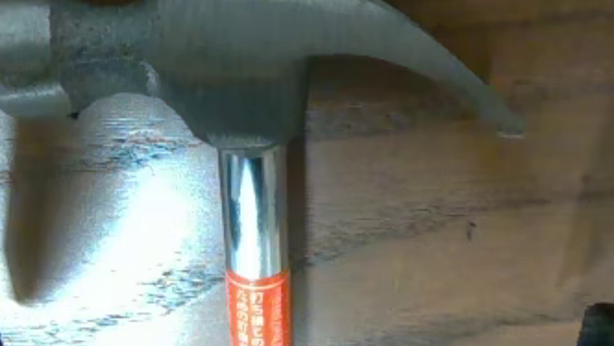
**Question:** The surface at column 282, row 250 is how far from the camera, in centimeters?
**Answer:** 8.9 cm

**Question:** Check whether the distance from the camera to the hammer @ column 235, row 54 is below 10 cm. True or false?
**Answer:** true

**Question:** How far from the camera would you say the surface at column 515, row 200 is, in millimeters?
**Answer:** 99 mm

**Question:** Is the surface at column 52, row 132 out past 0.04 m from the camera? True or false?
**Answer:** true

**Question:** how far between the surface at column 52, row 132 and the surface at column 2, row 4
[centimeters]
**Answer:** 2.4 cm

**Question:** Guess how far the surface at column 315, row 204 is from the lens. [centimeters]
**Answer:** 9.7 cm

